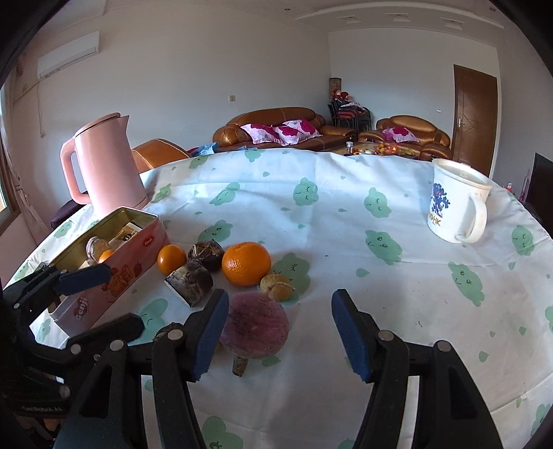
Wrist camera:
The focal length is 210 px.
Distance of the spot at pixel (356, 169) relative to the spot at pixel (162, 98) (centimeters)? 259.7 cm.
Can you tell me which is farther away, the spot at pixel (358, 292) or the spot at pixel (356, 169)? The spot at pixel (356, 169).
Does the spot at pixel (303, 95) sit beyond the 500 cm mark from the camera? No.
For the spot at pixel (387, 337) and the spot at pixel (438, 106), which is farther from the camera? The spot at pixel (438, 106).
Depth reading at the spot at pixel (304, 177) (centimeters)? 36.6 cm.
